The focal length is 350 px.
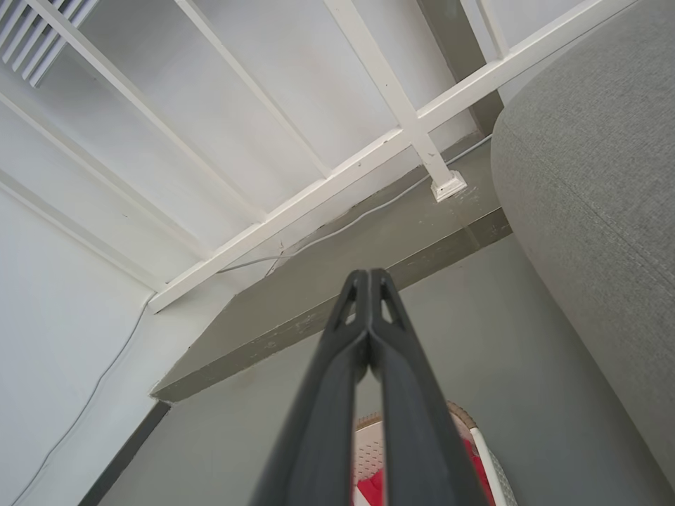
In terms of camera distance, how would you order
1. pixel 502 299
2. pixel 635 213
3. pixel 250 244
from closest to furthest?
pixel 635 213, pixel 502 299, pixel 250 244

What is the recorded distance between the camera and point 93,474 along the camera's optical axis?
0.962 m

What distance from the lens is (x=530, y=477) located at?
1.310ft

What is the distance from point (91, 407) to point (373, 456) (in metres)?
0.871

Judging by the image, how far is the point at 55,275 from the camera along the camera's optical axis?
0.856m

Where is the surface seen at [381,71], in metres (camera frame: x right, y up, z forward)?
(0.080, 0.329, 0.614)

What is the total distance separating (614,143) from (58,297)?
110.5 centimetres

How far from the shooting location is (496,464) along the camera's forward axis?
1.114 ft

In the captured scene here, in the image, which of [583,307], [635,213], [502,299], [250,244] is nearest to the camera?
[635,213]

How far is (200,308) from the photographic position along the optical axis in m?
1.075

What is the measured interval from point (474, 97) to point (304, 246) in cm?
61.0

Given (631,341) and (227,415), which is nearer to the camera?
(631,341)

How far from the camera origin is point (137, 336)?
98.3cm

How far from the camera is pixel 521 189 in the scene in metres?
0.325

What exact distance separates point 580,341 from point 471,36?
664 millimetres

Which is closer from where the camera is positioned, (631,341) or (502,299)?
(631,341)

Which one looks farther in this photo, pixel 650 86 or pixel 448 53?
pixel 448 53

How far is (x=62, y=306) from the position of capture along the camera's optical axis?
0.874m

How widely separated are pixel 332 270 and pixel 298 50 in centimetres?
53.3

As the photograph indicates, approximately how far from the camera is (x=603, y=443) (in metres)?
0.377

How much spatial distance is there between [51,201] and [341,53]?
2.532 ft

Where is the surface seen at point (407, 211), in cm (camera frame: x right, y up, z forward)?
(16.7, 9.9, 81.1)

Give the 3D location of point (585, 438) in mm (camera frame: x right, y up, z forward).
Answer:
(299, -224, 391)
